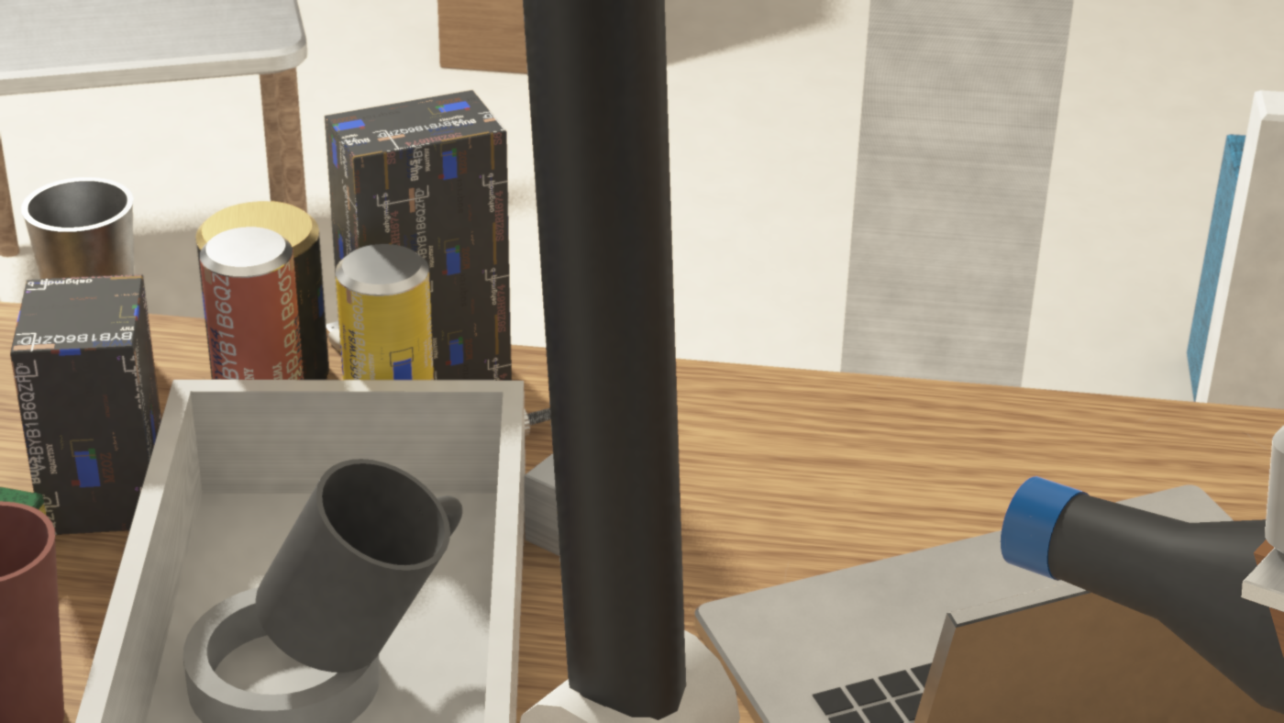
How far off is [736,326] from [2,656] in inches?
75.93

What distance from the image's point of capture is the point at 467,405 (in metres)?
1.243

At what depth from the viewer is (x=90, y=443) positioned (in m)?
1.210

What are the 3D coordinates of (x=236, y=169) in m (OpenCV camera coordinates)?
(-0.610, -0.289, 3.268)

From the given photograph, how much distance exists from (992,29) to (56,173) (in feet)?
5.436

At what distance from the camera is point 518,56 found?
3535 mm

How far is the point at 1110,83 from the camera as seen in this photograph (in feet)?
11.686

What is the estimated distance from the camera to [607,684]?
861mm

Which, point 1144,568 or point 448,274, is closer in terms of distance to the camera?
point 1144,568

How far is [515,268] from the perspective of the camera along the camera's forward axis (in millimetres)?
3040

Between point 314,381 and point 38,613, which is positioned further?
point 314,381

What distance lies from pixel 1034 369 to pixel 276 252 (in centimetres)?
175.8

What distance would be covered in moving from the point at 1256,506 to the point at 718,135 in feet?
7.091

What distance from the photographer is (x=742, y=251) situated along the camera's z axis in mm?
3089

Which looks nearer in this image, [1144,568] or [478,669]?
[1144,568]

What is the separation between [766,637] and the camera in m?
1.160

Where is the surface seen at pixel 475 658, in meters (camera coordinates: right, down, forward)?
(-0.088, 0.158, 1.155)
